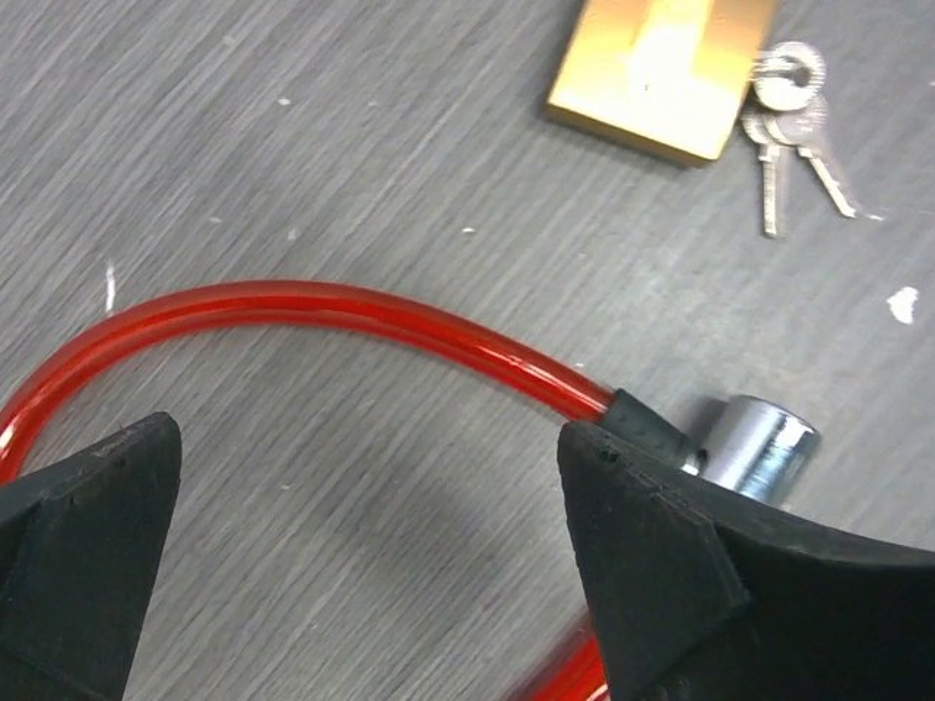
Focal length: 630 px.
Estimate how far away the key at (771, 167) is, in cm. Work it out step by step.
Physical size ≈ 3.2 cm
Endpoints: (759, 109), (781, 215)
Size in the image = sqrt((781 - 759)^2 + (215 - 109)^2) = 108 px
Depth = focal length * physical size / size in the image = 630 * 3.2 / 108 = 18.7 cm
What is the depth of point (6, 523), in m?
0.08
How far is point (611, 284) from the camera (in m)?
0.19
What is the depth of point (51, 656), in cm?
8.9
